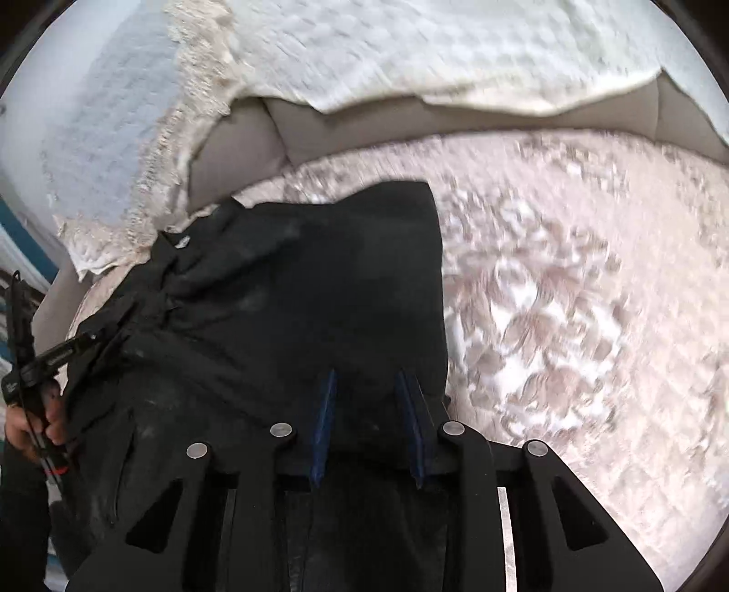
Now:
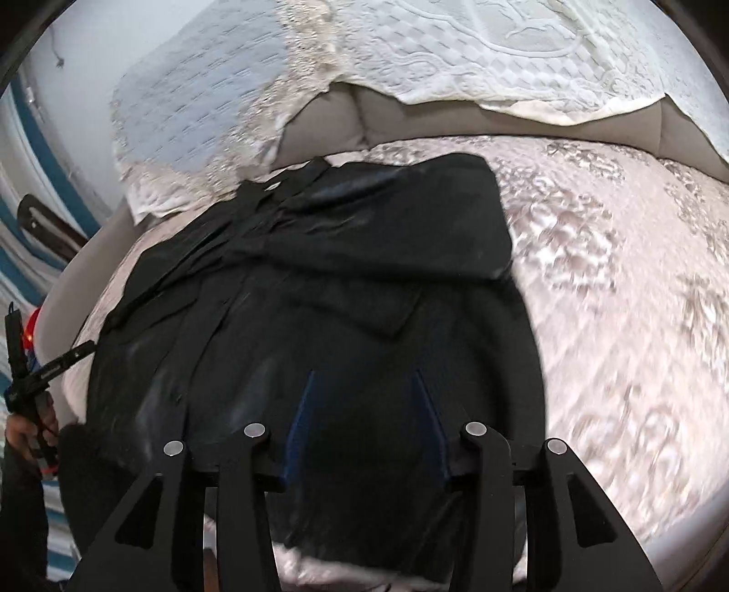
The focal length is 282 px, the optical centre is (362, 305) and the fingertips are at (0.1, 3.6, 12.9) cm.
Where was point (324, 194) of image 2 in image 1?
[209, 273]
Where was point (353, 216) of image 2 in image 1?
[244, 301]
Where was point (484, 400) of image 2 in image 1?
out of view
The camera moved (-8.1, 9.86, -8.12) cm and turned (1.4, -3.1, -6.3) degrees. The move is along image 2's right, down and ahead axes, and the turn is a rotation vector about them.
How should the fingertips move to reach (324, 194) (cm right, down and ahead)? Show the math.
In image 1: (209, 273)
Lens distortion: too large to triangulate
Estimated depth ~ 32.9 cm
Right of the camera ~ -4.7 cm
Down from the camera ~ -13.8 cm
From the fingertips = (right, down, depth) - fingertips = (-4.7, -13.8, 32.9) - (0.1, 3.6, 12.9) = (-4.8, -17.4, 20.0) cm
Would the fingertips close on that exact spot? no
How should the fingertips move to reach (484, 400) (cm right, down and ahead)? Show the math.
In image 1: out of view, so can't triangulate
Estimated depth ~ 14.0 cm
Right of the camera ~ 6.8 cm
Down from the camera ~ 5.3 cm
From the fingertips = (right, down, depth) - fingertips = (6.8, 5.3, 14.0) - (0.1, 3.6, 12.9) = (6.7, 1.7, 1.1) cm
Would the fingertips close on that exact spot? no
